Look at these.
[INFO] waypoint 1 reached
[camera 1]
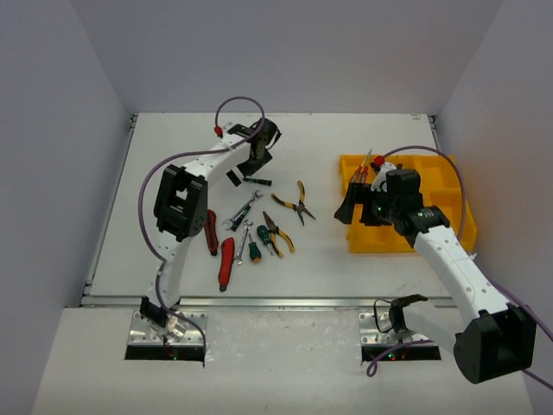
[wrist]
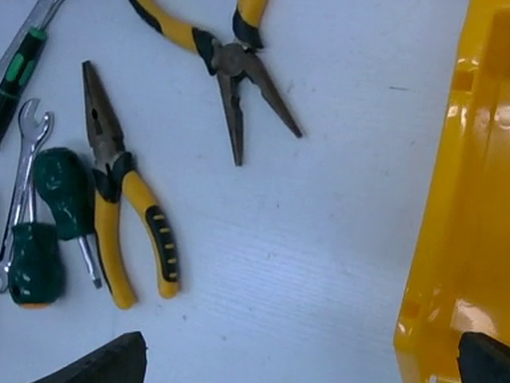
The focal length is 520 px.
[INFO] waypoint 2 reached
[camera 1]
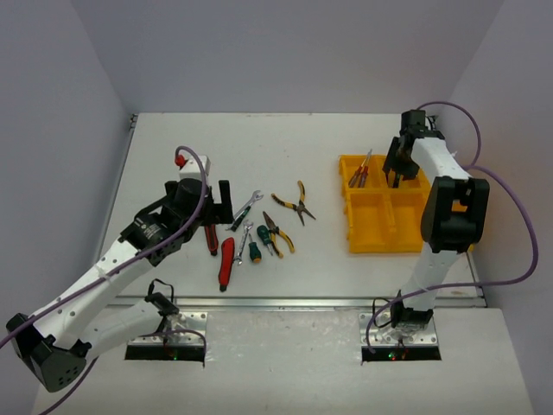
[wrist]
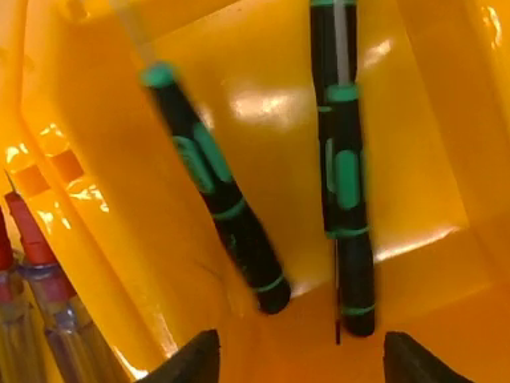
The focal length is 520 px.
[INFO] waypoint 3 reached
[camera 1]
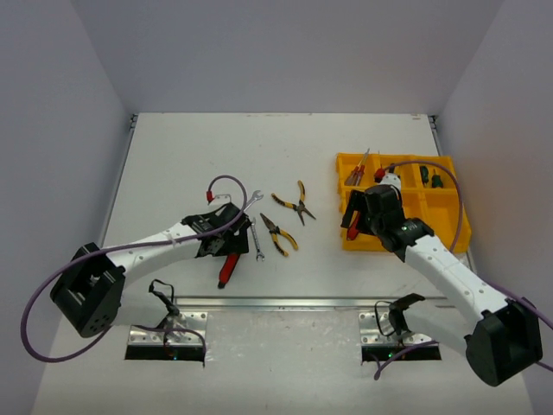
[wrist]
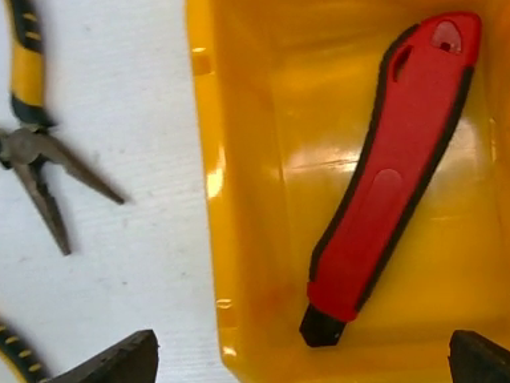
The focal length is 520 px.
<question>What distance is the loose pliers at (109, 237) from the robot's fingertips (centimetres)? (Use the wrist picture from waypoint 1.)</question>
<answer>24.0 cm</answer>
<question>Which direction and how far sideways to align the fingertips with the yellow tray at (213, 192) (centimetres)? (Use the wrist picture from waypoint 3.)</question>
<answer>Left 3.0 cm</answer>
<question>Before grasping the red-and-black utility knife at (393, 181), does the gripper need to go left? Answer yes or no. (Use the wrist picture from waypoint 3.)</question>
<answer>No</answer>
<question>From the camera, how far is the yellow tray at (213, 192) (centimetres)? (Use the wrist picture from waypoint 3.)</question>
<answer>18.1 cm</answer>
